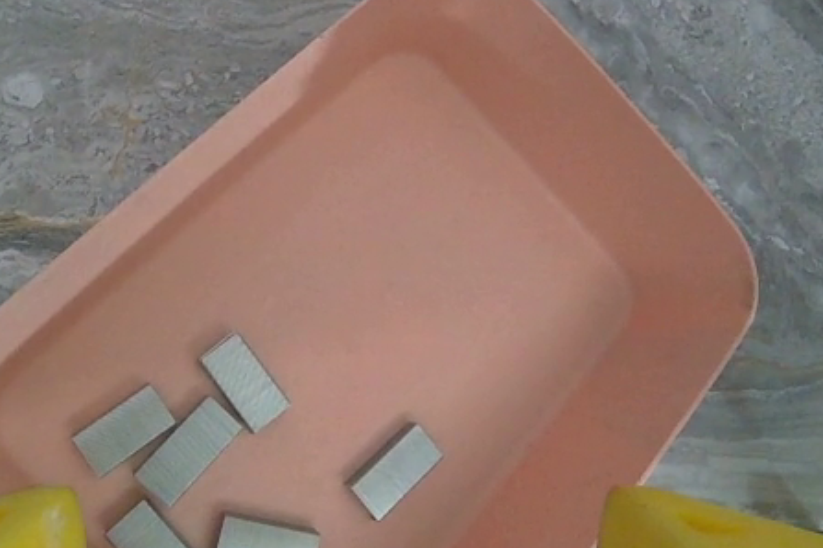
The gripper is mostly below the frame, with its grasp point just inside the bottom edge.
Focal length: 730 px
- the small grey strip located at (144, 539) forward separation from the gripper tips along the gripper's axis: 6.2 cm
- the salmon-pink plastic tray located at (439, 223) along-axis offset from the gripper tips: 13.4 cm
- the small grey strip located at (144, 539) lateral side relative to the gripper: left
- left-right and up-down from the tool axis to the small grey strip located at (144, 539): left 4.8 cm and down 6.9 cm
